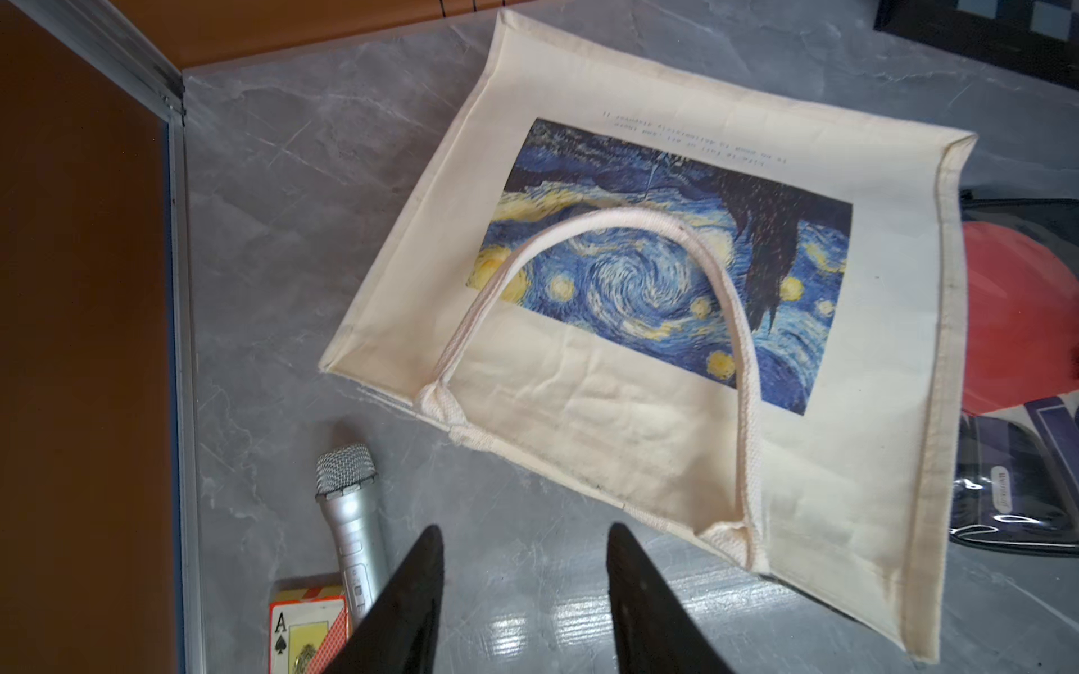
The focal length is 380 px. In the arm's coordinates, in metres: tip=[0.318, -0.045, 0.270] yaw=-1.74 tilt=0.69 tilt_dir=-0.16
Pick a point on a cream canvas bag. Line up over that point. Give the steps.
Cream canvas bag: pixel (642, 408)
Going straight down, the gripper lands at: (533, 456)
Gap right in the image ~ 0.067 m
Gap up in the image ~ 0.036 m
Image right, in the arm's axes = (cos(yaw), sin(yaw)) = (cos(-1.74), sin(-1.74)) = (-0.168, -0.986)
Image up, in the arm's axes = (-sin(yaw), cos(yaw)) = (0.986, -0.168)
Move = gap right * image right + gap up * image up = 0.067 * (-0.168, -0.986) + 0.036 * (0.986, -0.168) = (0.024, -0.072) m
New position = tip + move = (0.318, -0.045) + (0.024, -0.072) = (0.342, -0.117) m
Length of the move = sqrt(0.024**2 + (-0.072)**2) = 0.076 m
Lined up before moving (within 0.02 m)? 0.076 >= 0.02, so no
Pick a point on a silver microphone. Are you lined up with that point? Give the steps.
Silver microphone: pixel (349, 506)
Going straight down, the gripper lands at: (533, 456)
Gap right in the image ~ -0.146 m
Gap up in the image ~ -0.032 m
Image right, in the arm's axes = (cos(yaw), sin(yaw)) = (cos(-1.74), sin(-1.74)) = (-0.168, -0.986)
Image up, in the arm's axes = (-sin(yaw), cos(yaw)) = (0.986, -0.168)
Move = gap right * image right + gap up * image up = -0.146 * (-0.168, -0.986) + (-0.032) * (0.986, -0.168) = (-0.007, 0.149) m
New position = tip + move = (0.318, -0.045) + (-0.007, 0.149) = (0.311, 0.104) m
Length of the move = sqrt((-0.007)**2 + 0.149**2) = 0.149 m
Lined up (within 0.02 m)? 0.149 >= 0.02, so no
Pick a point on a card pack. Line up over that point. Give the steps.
Card pack: pixel (304, 630)
Going straight down, the gripper lands at: (533, 456)
Gap right in the image ~ -0.185 m
Gap up in the image ~ -0.124 m
Image right, in the arm's axes = (cos(yaw), sin(yaw)) = (cos(-1.74), sin(-1.74)) = (-0.168, -0.986)
Image up, in the arm's axes = (-sin(yaw), cos(yaw)) = (0.986, -0.168)
Move = gap right * image right + gap up * image up = -0.185 * (-0.168, -0.986) + (-0.124) * (0.986, -0.168) = (-0.091, 0.203) m
New position = tip + move = (0.318, -0.045) + (-0.091, 0.203) = (0.227, 0.158) m
Length of the move = sqrt((-0.091)**2 + 0.203**2) = 0.222 m
Lined up before moving (within 0.02 m)? 0.222 >= 0.02, so no
